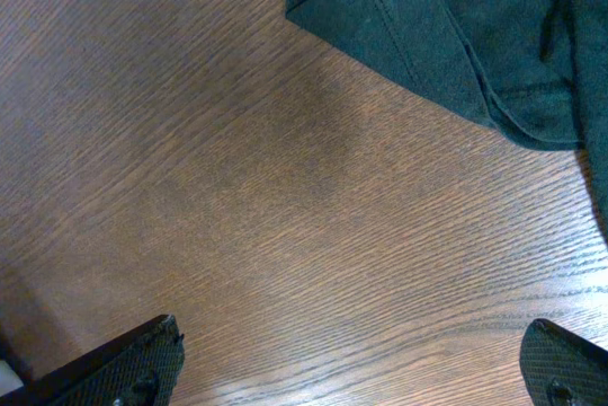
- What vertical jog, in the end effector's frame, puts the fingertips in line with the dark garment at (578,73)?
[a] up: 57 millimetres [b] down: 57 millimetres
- [a] up: 57 millimetres
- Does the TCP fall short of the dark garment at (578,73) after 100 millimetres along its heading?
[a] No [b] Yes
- [a] No
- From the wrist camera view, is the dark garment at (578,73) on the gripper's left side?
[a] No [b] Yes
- [a] No
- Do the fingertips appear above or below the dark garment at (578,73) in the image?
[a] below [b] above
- [a] below
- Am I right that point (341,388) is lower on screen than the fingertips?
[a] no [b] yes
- [b] yes
